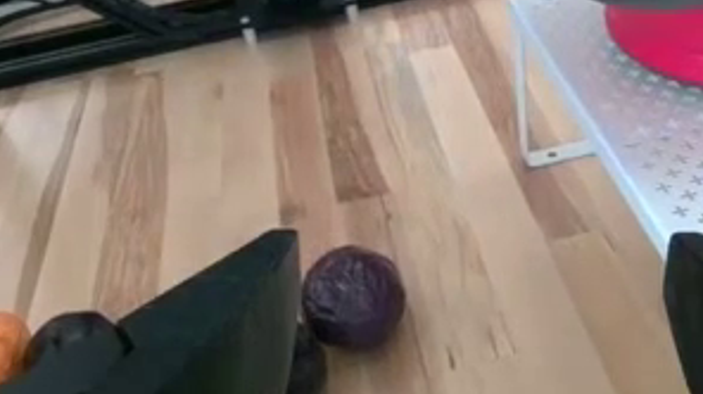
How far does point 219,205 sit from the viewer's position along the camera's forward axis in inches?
23.91

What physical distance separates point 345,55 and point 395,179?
0.197 metres

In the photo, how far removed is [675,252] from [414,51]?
2.097 feet

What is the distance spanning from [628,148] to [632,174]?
0.018m

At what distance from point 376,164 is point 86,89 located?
0.345 metres

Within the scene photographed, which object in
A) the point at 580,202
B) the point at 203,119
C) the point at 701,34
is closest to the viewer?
the point at 701,34

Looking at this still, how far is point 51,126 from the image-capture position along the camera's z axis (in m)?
0.742

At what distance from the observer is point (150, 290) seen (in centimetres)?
55.4

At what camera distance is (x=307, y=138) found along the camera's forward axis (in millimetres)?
652

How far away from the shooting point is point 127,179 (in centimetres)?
65.8

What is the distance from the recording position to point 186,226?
599 mm

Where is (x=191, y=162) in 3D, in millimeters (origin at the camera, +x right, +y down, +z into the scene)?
(-133, -30, 658)

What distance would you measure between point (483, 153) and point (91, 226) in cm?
31.2

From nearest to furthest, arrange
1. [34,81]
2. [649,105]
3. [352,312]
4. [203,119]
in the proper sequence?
[649,105]
[352,312]
[203,119]
[34,81]

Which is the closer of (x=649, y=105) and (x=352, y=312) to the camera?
(x=649, y=105)

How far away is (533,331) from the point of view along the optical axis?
46.2cm

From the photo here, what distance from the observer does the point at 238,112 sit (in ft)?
2.295

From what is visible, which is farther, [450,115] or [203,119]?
[203,119]

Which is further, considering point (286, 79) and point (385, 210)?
point (286, 79)

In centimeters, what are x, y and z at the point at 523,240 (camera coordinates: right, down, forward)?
(11.7, 2.9, 51.6)

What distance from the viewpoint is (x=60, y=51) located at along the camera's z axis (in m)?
0.817

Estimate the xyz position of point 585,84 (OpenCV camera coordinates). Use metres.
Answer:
(0.127, -0.061, 0.404)

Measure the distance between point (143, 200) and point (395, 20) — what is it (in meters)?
0.312
